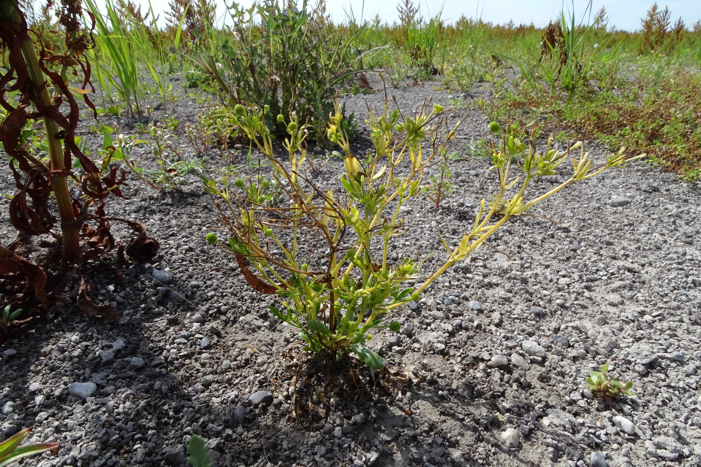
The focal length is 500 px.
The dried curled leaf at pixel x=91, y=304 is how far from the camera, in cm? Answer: ~36.0cm
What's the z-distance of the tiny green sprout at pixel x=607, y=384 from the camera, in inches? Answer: ~13.1in
